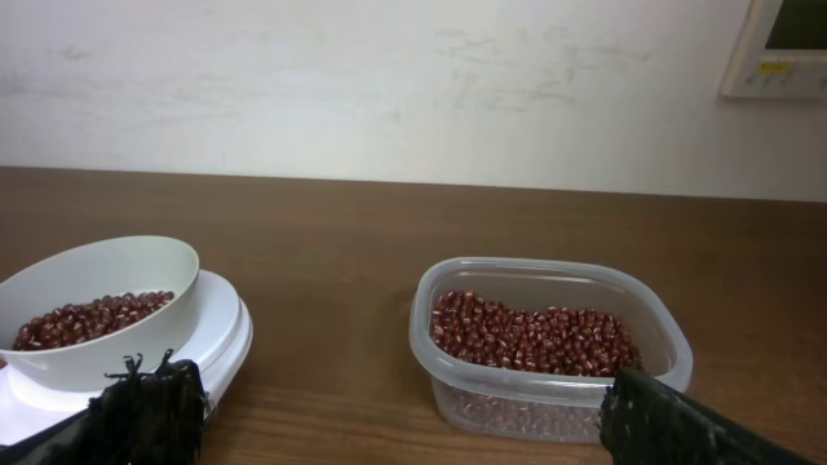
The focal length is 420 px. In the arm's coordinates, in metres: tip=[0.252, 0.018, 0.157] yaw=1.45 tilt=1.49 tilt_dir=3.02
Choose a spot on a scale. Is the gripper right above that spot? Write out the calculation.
Scale: at (35, 406)
Spot straight below the gripper: below the picture
Gap right in the picture: about -0.223 m
Gap up in the picture: about 0.096 m
Picture right, in the arm's axes = (cos(yaw), sin(yaw)) = (cos(1.45), sin(1.45)) = (0.121, 0.993)
Picture up, in the arm's axes = (-sin(yaw), cos(yaw)) = (-0.993, 0.121)
Move = gap right * picture right + gap up * picture up = -0.223 * (0.121, 0.993) + 0.096 * (-0.993, 0.121) = (-0.122, -0.210) m
New position = tip + move = (0.252, 0.018) + (-0.122, -0.210) = (0.130, -0.192) m
Length of the move = sqrt((-0.122)^2 + (-0.210)^2) = 0.243 m
Lined up (within 0.02 m)? 0.243 >= 0.02, so no
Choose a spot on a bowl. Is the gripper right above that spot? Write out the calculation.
Bowl: at (138, 264)
Spot straight below the gripper: below the picture
Gap right in the picture: about -0.209 m
Gap up in the picture: about 0.198 m
Picture right, in the arm's axes = (cos(yaw), sin(yaw)) = (cos(1.45), sin(1.45)) = (0.121, 0.993)
Picture up, in the arm's axes = (-sin(yaw), cos(yaw)) = (-0.993, 0.121)
Move = gap right * picture right + gap up * picture up = -0.209 * (0.121, 0.993) + 0.198 * (-0.993, 0.121) = (-0.222, -0.184) m
New position = tip + move = (0.252, 0.018) + (-0.222, -0.184) = (0.030, -0.166) m
Length of the move = sqrt((-0.222)^2 + (-0.184)^2) = 0.288 m
Lined up (within 0.02 m)? 0.288 >= 0.02, so no
